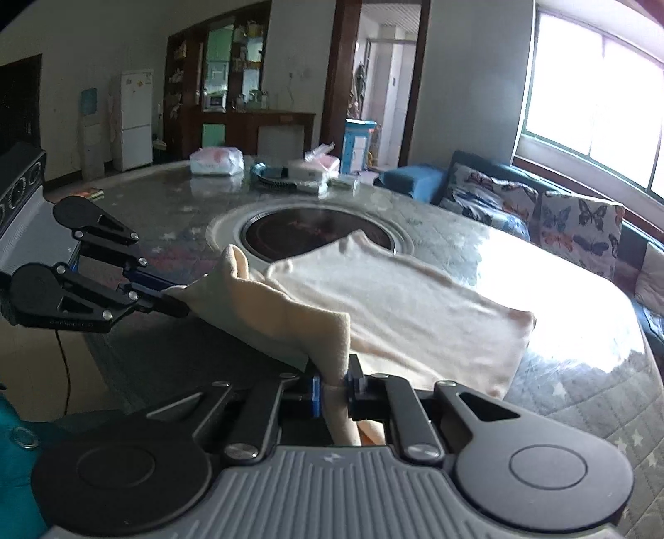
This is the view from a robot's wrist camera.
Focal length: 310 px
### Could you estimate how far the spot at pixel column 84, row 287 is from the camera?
0.17 meters

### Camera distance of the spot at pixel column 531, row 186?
1.66 meters

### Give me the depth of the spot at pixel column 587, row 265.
1.41 meters

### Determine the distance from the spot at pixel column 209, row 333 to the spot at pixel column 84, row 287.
0.12 meters

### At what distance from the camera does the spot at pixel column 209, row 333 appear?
0.27 meters

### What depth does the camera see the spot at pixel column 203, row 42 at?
3.04 meters

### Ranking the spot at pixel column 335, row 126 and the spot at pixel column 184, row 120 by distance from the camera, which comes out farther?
the spot at pixel column 184, row 120

